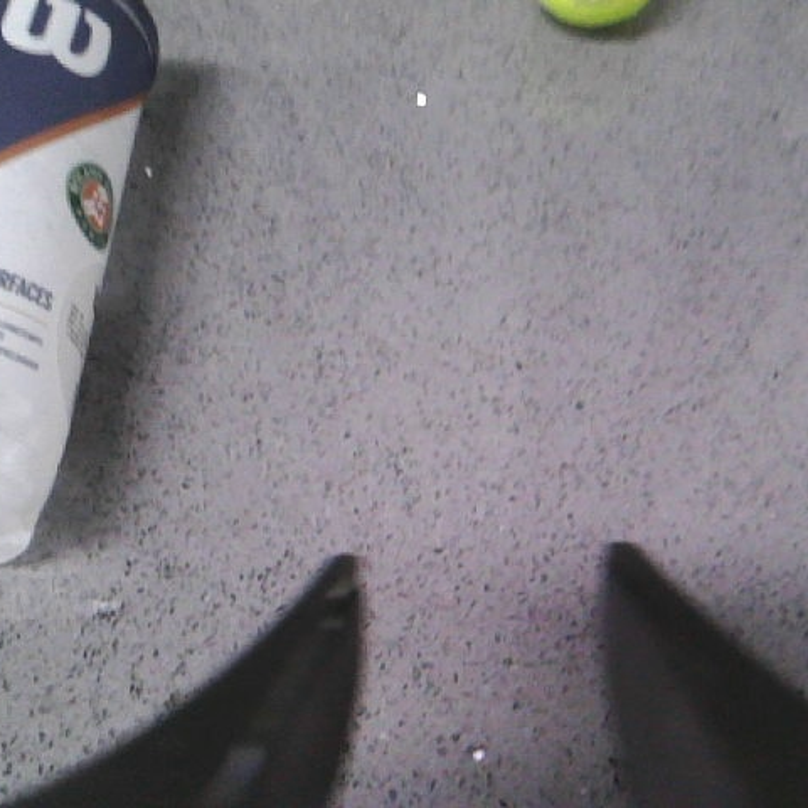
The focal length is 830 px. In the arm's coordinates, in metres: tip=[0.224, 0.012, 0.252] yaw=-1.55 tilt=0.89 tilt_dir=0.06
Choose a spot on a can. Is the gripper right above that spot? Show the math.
Can: pixel (51, 76)
Spot straight below the gripper: (527, 749)
Gap right in the picture ≈ -0.149 m
Gap up in the picture ≈ 0.199 m
Picture right, in the arm's axes = (cos(yaw), sin(yaw)) = (cos(-1.55), sin(-1.55)) = (0.021, -1.000)
Picture up, in the arm's axes = (-sin(yaw), cos(yaw)) = (1.000, 0.021)
Move = gap right × picture right + gap up × picture up = -0.149 × (0.021, -1.000) + 0.199 × (1.000, 0.021) = (0.196, 0.153) m
Goal = tip + move = (0.224, 0.012) + (0.196, 0.153) = (0.420, 0.165) m
Length of the move = √(0.196² + 0.153²) = 0.249 m
Lined up (within 0.02 m)? 0.249 ≥ 0.02, so no
